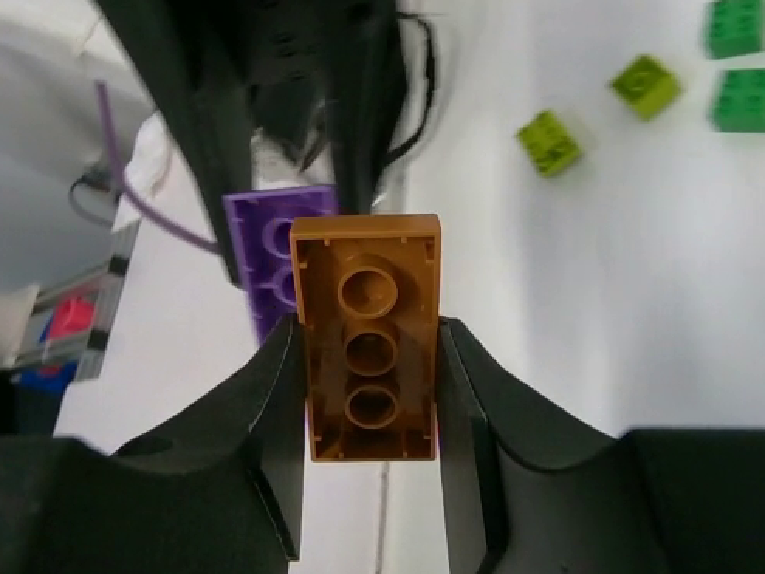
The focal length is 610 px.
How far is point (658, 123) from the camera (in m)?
0.394
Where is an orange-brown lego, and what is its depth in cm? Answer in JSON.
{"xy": [366, 269], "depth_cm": 12.5}
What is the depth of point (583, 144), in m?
0.428
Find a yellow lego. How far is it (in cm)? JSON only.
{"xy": [648, 88], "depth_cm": 38.5}
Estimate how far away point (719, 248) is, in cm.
33.9
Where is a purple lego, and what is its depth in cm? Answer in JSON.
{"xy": [259, 215], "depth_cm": 18.5}
